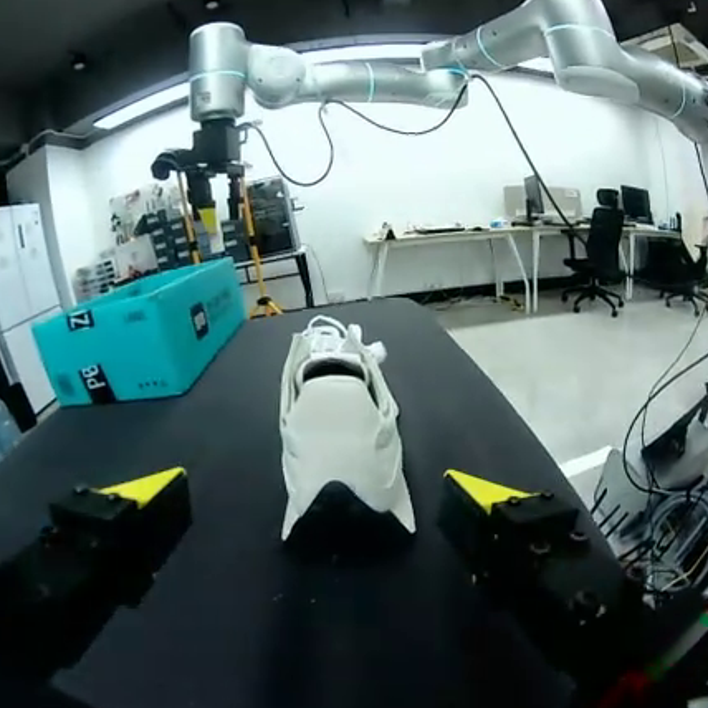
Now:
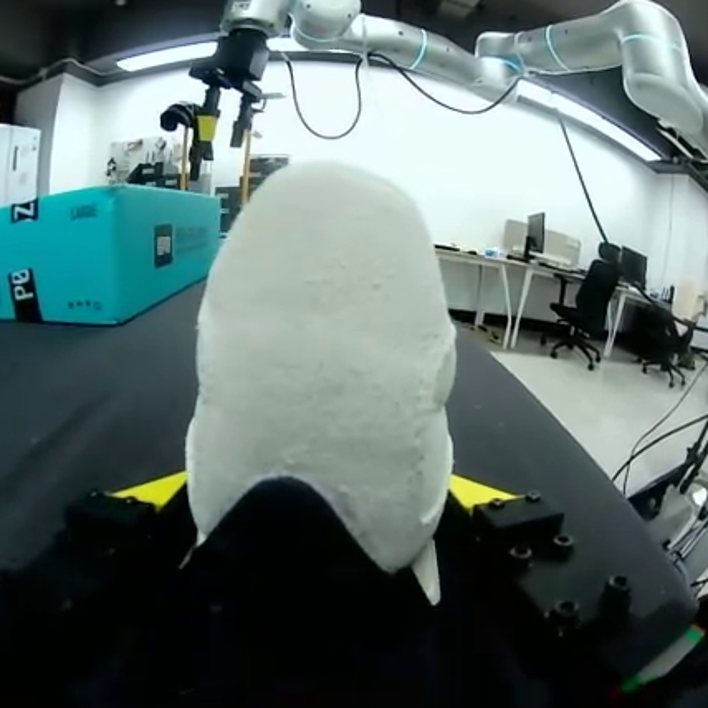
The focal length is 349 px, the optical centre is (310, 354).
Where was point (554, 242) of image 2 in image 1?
[554, 197]
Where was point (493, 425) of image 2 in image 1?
[458, 425]
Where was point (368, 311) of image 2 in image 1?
[324, 423]
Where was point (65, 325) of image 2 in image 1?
[138, 401]
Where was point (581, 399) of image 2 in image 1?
[608, 349]
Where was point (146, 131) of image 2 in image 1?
[140, 182]
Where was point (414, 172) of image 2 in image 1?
[404, 163]
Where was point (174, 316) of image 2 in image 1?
[226, 372]
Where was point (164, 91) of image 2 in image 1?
[148, 140]
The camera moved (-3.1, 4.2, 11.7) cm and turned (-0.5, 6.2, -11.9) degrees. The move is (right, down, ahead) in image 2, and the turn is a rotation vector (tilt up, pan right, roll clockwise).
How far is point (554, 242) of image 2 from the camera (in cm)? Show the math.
Match in image 1: (554, 197)
Lens distortion: too large to triangulate
Estimated depth ≈ 277.5 cm
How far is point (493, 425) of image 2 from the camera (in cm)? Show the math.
Match in image 1: (458, 425)
Lens distortion: too large to triangulate
Estimated depth ≈ 20.8 cm
